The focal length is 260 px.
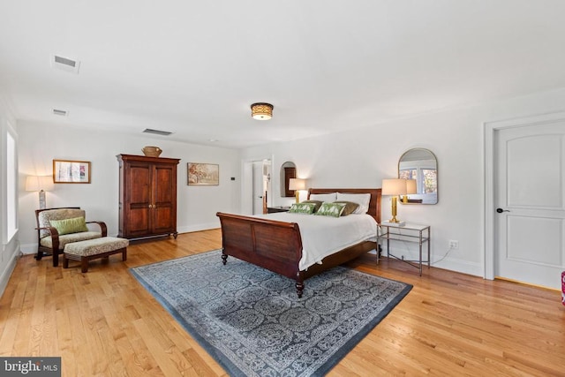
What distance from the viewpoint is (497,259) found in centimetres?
338

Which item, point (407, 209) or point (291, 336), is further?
point (407, 209)

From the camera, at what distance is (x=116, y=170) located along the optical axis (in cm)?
536

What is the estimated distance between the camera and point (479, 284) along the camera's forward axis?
10.3ft

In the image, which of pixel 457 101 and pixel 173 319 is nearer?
pixel 173 319

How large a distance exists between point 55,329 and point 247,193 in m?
5.71

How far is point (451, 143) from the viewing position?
366 centimetres

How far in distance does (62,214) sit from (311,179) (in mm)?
4579

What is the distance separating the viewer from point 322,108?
3.62m

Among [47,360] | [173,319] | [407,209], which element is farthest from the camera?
[407,209]

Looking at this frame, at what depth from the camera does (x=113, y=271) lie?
11.7 feet

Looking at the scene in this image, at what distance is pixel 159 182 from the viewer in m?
5.49

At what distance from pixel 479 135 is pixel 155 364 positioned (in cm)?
430

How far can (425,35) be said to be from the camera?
1886mm

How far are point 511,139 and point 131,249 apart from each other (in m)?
6.23

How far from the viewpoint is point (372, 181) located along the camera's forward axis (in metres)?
4.54

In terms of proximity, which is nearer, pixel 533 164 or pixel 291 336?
pixel 291 336

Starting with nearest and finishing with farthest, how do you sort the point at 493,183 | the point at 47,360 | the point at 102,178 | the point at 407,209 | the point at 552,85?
the point at 47,360, the point at 552,85, the point at 493,183, the point at 407,209, the point at 102,178

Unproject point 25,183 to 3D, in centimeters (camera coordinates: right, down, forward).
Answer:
(-437, -9, 435)

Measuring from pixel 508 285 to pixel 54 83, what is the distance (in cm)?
569

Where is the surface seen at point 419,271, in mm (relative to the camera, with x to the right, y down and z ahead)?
(1895, 1146, 3541)

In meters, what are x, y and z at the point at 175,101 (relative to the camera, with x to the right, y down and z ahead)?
(-1.40, -1.13, 3.36)

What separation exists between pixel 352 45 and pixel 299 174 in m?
3.84
